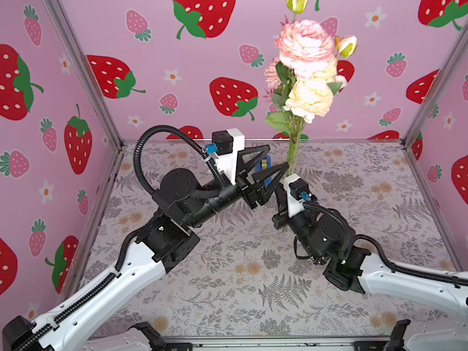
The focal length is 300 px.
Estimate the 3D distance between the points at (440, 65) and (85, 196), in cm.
127.3
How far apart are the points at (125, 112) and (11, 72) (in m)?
0.437
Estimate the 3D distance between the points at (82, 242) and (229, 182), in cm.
71.8
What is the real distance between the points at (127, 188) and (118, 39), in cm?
49.0
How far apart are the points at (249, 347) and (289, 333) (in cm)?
10.9
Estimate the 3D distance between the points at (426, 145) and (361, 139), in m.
0.235
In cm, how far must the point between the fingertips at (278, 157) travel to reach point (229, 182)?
10.9
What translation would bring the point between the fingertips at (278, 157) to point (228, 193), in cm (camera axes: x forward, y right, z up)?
-4.1, -9.2, -6.5
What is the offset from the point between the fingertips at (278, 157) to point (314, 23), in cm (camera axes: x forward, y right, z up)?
-16.8, 3.0, 17.1
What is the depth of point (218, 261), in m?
0.916
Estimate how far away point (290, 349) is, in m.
0.776
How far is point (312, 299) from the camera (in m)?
0.847
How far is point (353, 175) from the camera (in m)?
1.129
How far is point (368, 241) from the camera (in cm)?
62.7
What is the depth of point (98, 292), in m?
0.437
